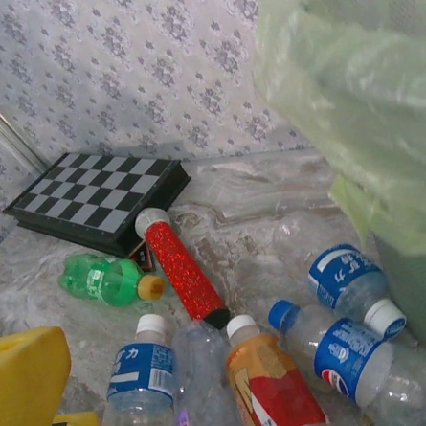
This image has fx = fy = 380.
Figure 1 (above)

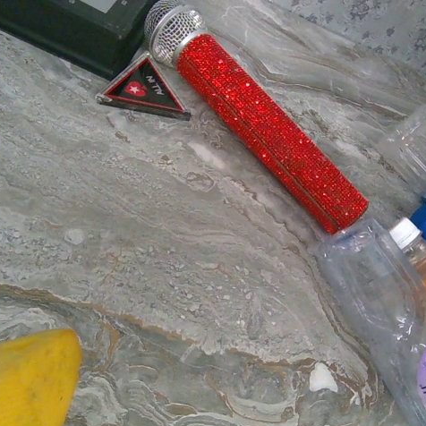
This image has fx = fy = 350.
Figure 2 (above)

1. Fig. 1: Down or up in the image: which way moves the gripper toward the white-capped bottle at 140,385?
Down.
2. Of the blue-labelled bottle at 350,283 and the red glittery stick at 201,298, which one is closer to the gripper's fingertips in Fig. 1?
The blue-labelled bottle.
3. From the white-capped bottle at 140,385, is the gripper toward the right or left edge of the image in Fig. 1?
Right.
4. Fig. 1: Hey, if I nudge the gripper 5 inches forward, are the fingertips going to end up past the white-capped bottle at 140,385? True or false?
False.
